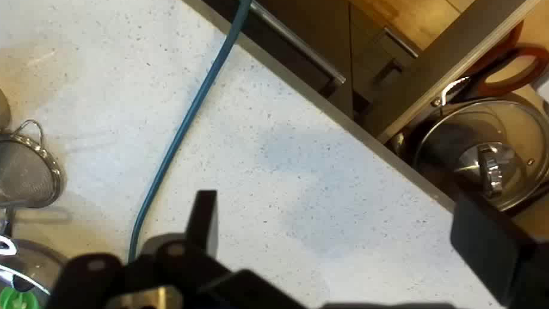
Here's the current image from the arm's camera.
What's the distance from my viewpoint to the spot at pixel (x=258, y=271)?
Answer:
About 53.2 cm.
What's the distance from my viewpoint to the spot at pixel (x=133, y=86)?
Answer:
About 43.4 cm.
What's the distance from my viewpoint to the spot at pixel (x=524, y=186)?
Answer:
About 60.2 cm.
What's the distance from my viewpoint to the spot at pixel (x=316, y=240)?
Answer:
About 49.9 cm.
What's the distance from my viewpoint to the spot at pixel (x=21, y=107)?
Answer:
About 46.4 cm.
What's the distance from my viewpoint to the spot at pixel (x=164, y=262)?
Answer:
About 10.9 cm.
